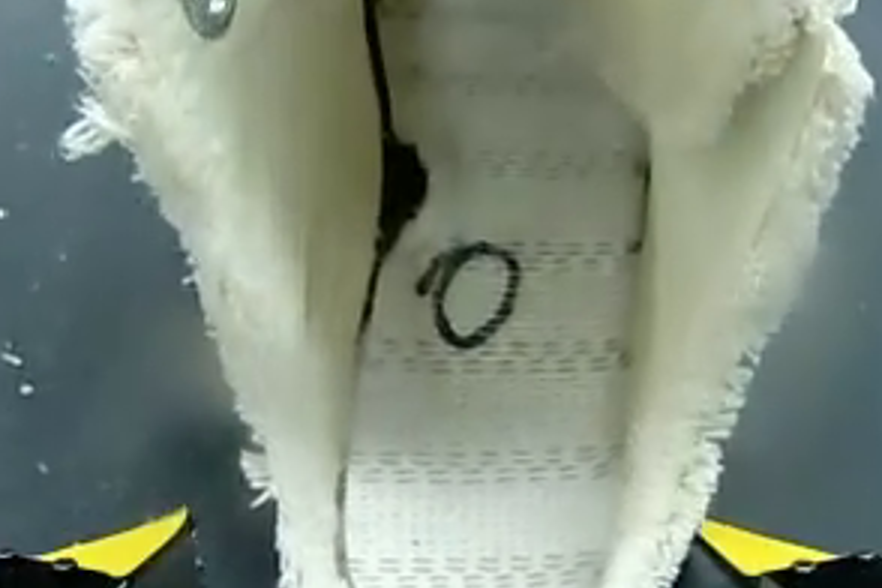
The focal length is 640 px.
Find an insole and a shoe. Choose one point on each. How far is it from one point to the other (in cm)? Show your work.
Insole: pixel (493, 355), depth ≈ 14.1 cm
Shoe: pixel (481, 85), depth ≈ 15.8 cm
Gap in the image plane ≈ 6.8 cm
Depth gap = 15.8 - 14.1 = 1.7 cm
Distance = sqrt(gap in the image plane^2 + depth gap^2) = sqrt(6.8^2 + 1.7^2) = 7.0 cm
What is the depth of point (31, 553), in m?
0.136
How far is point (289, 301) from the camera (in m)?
0.097
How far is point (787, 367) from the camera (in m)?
0.157
